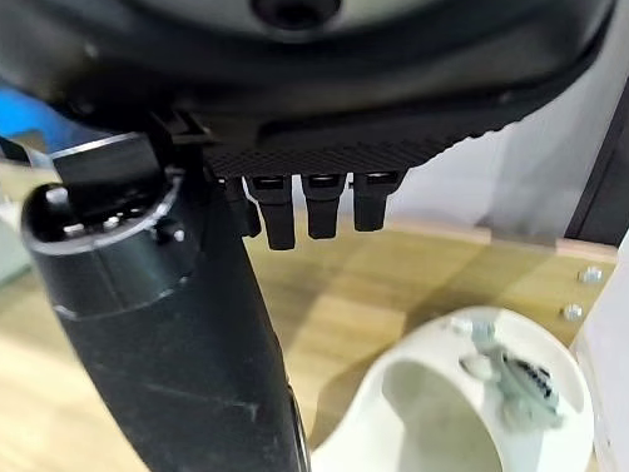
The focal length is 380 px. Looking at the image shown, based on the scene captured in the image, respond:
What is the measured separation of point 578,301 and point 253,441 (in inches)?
11.32

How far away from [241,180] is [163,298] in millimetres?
58

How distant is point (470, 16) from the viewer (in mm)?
48

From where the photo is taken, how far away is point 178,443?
69mm

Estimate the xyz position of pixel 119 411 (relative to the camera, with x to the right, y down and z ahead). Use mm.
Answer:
(-35, 32, 64)

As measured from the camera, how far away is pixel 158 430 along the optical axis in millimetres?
67

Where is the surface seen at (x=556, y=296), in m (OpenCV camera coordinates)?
(0.172, 0.044, 0.285)

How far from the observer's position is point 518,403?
18.2 centimetres

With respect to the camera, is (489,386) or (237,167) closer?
(237,167)

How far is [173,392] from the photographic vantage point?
0.064 m

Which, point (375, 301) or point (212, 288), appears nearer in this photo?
point (212, 288)

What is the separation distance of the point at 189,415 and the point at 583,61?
0.277 feet

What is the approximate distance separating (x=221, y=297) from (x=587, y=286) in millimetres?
295

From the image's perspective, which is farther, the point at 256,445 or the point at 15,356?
the point at 15,356

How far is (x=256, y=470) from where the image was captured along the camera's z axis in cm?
7.7

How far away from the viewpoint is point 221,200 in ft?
0.220

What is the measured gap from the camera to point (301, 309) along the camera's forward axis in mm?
317

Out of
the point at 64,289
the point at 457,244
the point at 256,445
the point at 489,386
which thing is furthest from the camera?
the point at 457,244

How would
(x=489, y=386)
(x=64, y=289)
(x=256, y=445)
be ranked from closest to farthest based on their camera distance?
(x=64, y=289), (x=256, y=445), (x=489, y=386)

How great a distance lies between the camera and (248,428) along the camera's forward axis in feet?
0.238

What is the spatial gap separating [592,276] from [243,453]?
0.283 meters

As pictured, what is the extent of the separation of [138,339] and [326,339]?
258 mm

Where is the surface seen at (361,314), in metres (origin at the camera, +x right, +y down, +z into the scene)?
(0.038, 0.064, 0.310)
